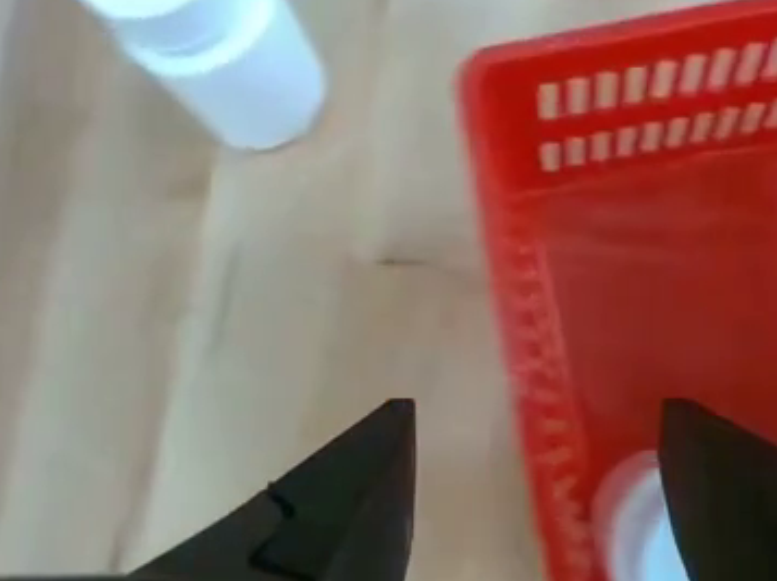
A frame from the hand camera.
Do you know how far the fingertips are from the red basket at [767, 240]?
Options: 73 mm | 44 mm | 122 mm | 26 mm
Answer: 122 mm
